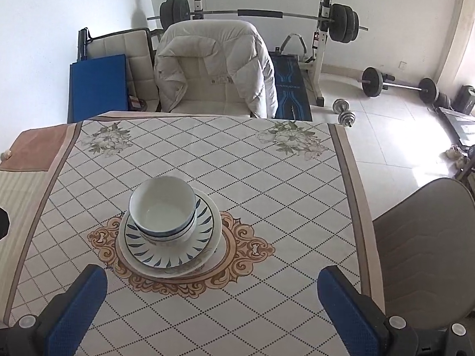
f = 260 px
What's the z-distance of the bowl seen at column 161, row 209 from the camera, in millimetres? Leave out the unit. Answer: 433
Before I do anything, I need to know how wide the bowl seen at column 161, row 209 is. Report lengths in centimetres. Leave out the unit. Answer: 11.4
